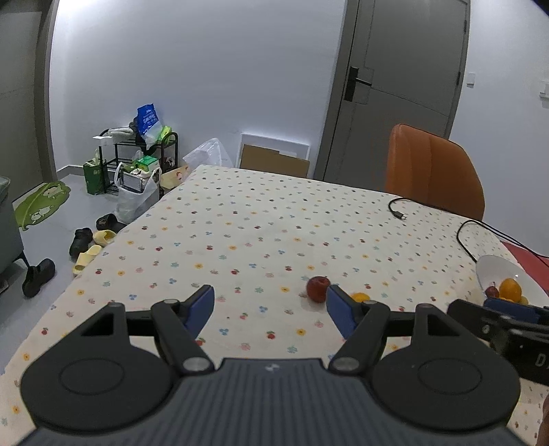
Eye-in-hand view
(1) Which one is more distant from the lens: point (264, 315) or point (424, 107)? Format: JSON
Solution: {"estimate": "point (424, 107)"}
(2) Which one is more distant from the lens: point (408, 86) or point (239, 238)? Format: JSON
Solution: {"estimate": "point (408, 86)"}
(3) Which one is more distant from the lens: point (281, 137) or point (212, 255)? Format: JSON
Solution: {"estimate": "point (281, 137)"}
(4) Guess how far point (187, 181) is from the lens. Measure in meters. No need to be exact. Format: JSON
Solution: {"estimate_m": 0.42}
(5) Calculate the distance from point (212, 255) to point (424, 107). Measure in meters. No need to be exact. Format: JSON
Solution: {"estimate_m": 1.74}
